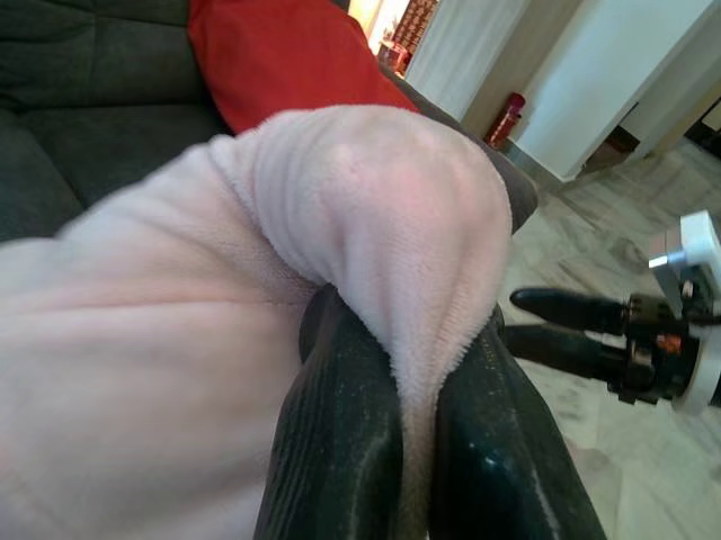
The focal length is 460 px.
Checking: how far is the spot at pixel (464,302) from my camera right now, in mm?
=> About 65 mm
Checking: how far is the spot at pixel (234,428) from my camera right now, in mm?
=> About 94 mm
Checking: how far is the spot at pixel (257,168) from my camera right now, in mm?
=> About 111 mm
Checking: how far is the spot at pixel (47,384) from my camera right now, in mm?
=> About 87 mm
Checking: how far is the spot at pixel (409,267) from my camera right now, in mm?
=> About 64 mm
